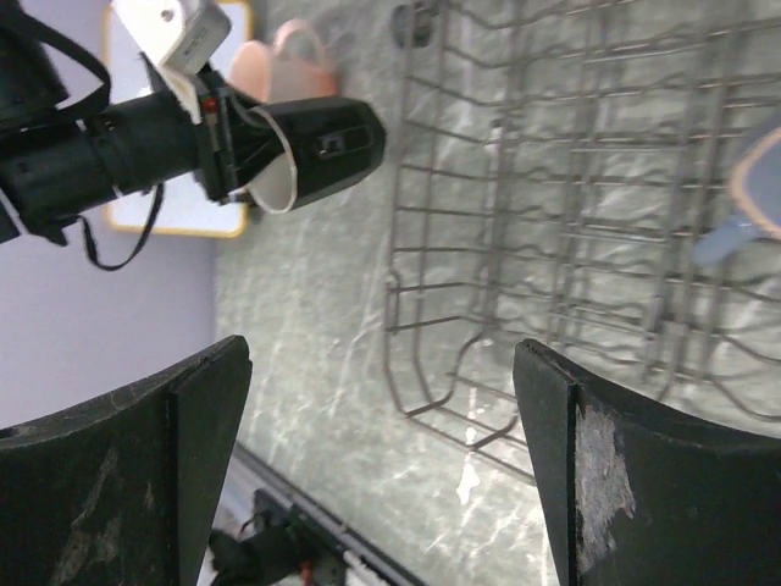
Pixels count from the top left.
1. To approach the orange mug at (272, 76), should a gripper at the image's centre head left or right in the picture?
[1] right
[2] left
[2] left
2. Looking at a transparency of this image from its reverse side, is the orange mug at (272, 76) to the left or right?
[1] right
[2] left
[1] right
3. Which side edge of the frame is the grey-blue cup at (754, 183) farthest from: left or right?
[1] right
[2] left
[2] left
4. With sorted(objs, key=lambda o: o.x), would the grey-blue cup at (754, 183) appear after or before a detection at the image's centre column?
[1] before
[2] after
[2] after
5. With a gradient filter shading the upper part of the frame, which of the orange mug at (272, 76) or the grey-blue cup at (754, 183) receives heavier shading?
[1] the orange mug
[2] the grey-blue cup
[1] the orange mug
